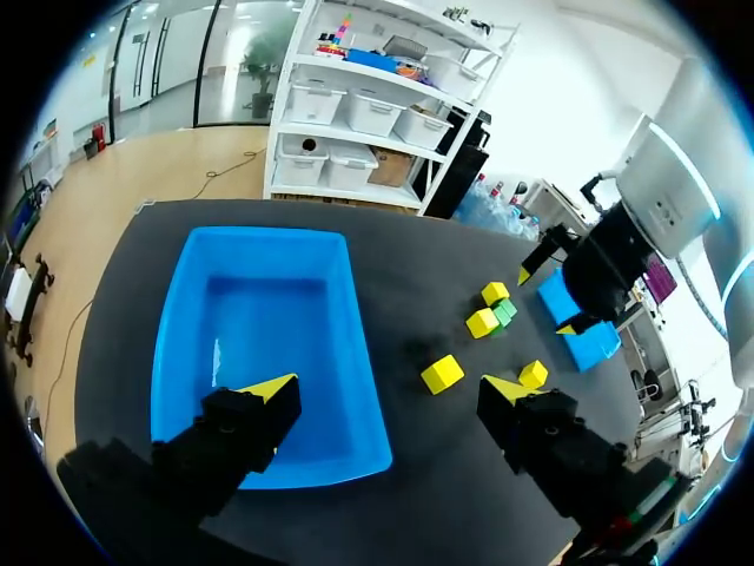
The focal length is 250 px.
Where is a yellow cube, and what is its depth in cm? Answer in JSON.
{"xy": [443, 372], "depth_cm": 24.9}
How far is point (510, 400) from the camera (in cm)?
7.6
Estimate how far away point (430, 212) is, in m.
1.921
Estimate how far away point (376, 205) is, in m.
1.753
